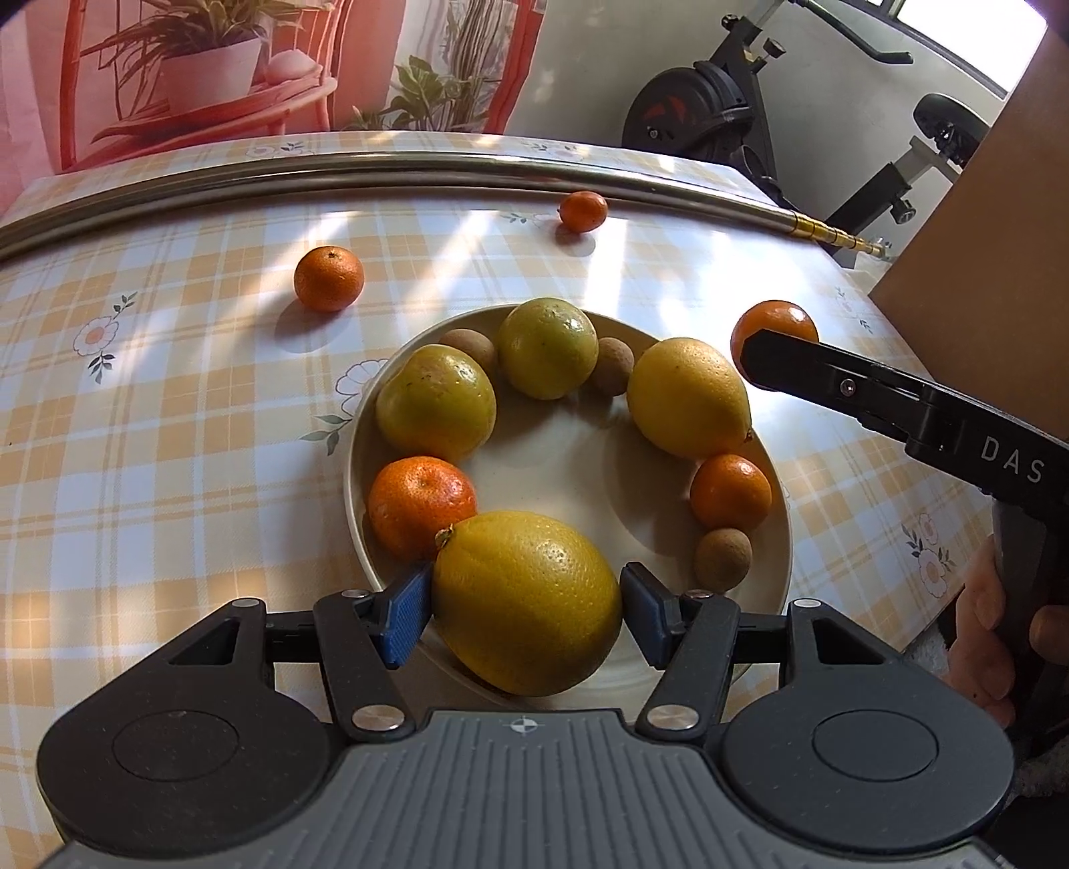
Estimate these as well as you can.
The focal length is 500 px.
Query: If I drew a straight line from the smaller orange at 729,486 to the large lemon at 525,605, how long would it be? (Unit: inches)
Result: ~5.0 inches
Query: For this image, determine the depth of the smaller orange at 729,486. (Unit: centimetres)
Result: ~20.8 centimetres
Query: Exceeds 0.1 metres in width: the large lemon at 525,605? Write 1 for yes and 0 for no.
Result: 0
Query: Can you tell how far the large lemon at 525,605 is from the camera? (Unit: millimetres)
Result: ~121 millimetres
